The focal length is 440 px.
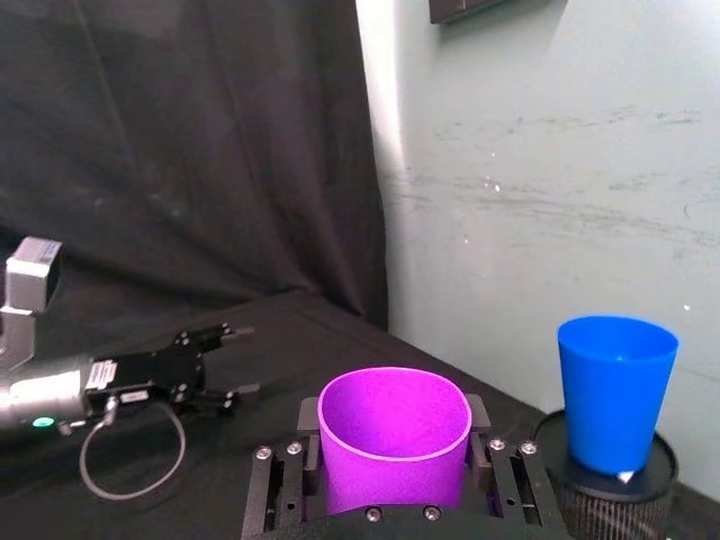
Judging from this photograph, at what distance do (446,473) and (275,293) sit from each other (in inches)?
32.56

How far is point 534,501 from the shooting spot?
12.2 cm

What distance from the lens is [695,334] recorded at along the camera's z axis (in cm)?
57.5

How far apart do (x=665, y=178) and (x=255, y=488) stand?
62.8cm

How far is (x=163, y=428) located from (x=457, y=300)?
65.2 centimetres

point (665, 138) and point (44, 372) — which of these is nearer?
point (44, 372)

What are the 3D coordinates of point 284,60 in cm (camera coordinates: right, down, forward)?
(-13.4, -37.5, 78.5)

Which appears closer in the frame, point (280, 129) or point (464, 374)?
point (464, 374)

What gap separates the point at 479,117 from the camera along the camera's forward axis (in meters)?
0.793

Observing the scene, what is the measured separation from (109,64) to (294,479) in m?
0.765

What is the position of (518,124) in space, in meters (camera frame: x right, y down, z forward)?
(0.261, -0.241, 0.726)

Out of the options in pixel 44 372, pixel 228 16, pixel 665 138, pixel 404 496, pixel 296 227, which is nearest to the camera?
pixel 404 496

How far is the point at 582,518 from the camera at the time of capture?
263 mm

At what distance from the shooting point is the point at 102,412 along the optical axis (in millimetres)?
402

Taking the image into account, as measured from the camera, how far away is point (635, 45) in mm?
550

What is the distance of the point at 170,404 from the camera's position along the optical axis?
1.286 ft

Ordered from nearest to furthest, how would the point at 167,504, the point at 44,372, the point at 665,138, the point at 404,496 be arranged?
the point at 404,496, the point at 44,372, the point at 167,504, the point at 665,138

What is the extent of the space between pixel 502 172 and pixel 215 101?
20.32 inches

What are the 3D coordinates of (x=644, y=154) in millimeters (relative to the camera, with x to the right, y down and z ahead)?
(371, -151, 573)

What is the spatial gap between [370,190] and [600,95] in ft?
1.505

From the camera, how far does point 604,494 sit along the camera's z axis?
25.1 centimetres

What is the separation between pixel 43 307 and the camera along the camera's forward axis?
0.326 m

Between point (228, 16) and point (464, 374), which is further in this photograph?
point (228, 16)
